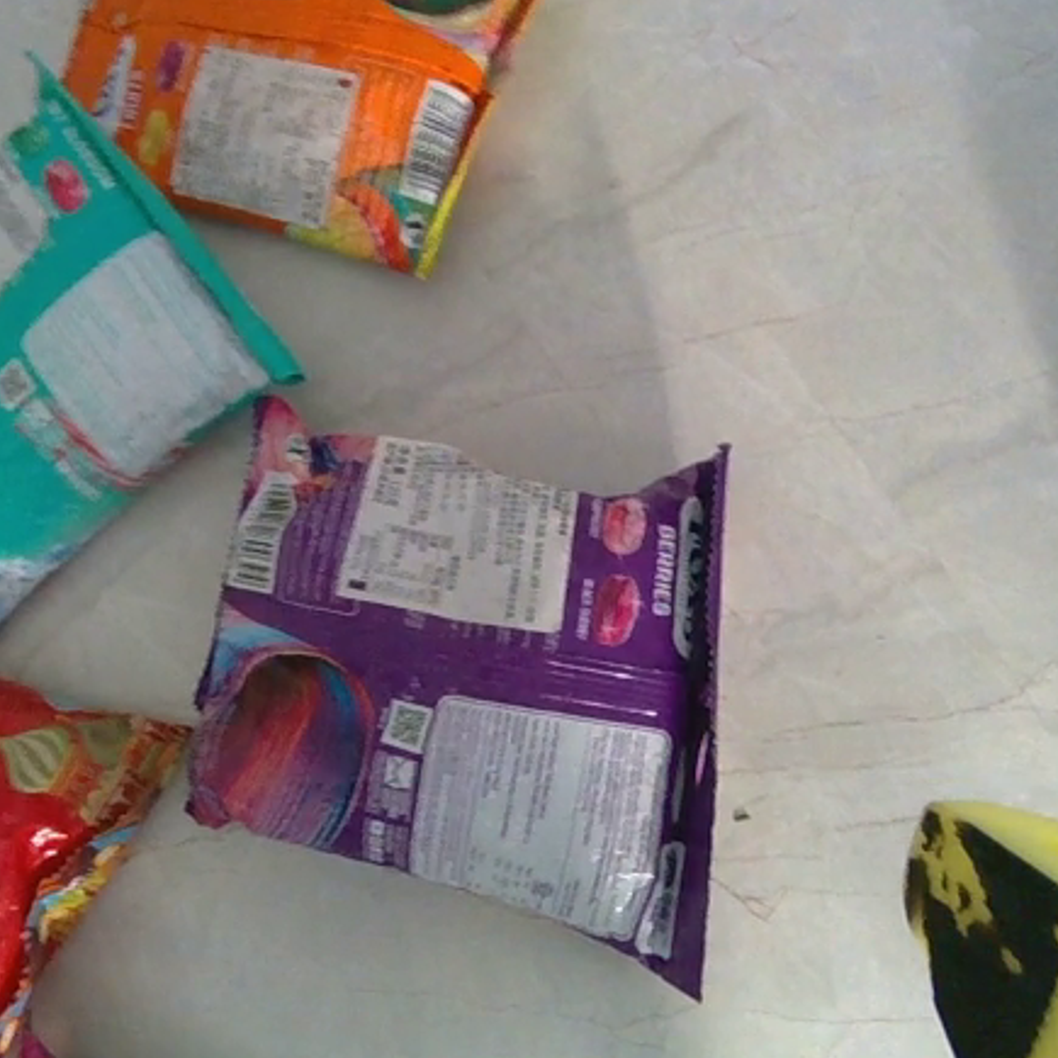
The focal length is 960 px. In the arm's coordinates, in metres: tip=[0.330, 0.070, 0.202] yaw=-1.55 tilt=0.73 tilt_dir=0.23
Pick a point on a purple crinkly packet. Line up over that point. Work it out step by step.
Purple crinkly packet: pixel (458, 691)
Going straight down, the gripper lands at: (546, 784)
Offset right in the picture: about -0.022 m
Offset up in the picture: about 0.022 m
Picture right, in the arm's axes = (cos(yaw), sin(yaw)) = (cos(-1.55), sin(-1.55)) = (0.021, -1.000)
Picture up, in the arm's axes = (-sin(yaw), cos(yaw)) = (1.000, 0.021)
Move = offset right * picture right + offset up * picture up = -0.022 * (0.021, -1.000) + 0.022 * (1.000, 0.021) = (0.022, 0.022) m
New position = tip + move = (0.330, 0.070) + (0.022, 0.022) = (0.352, 0.092) m
Length of the move = sqrt(0.022^2 + 0.022^2) = 0.031 m
Lined up before the move (within 0.02 m)? 0.031 >= 0.02, so no
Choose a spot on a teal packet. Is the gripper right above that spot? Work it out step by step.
Teal packet: pixel (42, 351)
Going straight down, the gripper lands at: (546, 784)
Offset right in the picture: about -0.147 m
Offset up in the picture: about 0.127 m
Picture right, in the arm's axes = (cos(yaw), sin(yaw)) = (cos(-1.55), sin(-1.55)) = (0.021, -1.000)
Picture up, in the arm's axes = (-sin(yaw), cos(yaw)) = (1.000, 0.021)
Move = offset right * picture right + offset up * picture up = -0.147 * (0.021, -1.000) + 0.127 * (1.000, 0.021) = (0.124, 0.150) m
New position = tip + move = (0.330, 0.070) + (0.124, 0.150) = (0.454, 0.220) m
Length of the move = sqrt(0.124^2 + 0.150^2) = 0.195 m
Lined up (within 0.02 m)? 0.195 >= 0.02, so no
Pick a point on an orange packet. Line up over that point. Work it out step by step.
Orange packet: pixel (290, 64)
Going straight down, the gripper lands at: (546, 784)
Offset right in the picture: about -0.070 m
Offset up in the picture: about 0.220 m
Picture right, in the arm's axes = (cos(yaw), sin(yaw)) = (cos(-1.55), sin(-1.55)) = (0.021, -1.000)
Picture up, in the arm's axes = (-sin(yaw), cos(yaw)) = (1.000, 0.021)
Move = offset right * picture right + offset up * picture up = -0.070 * (0.021, -1.000) + 0.220 * (1.000, 0.021) = (0.219, 0.075) m
New position = tip + move = (0.330, 0.070) + (0.219, 0.075) = (0.549, 0.145) m
Length of the move = sqrt(0.219^2 + 0.075^2) = 0.231 m
Lined up before the move (within 0.02 m)? 0.231 >= 0.02, so no
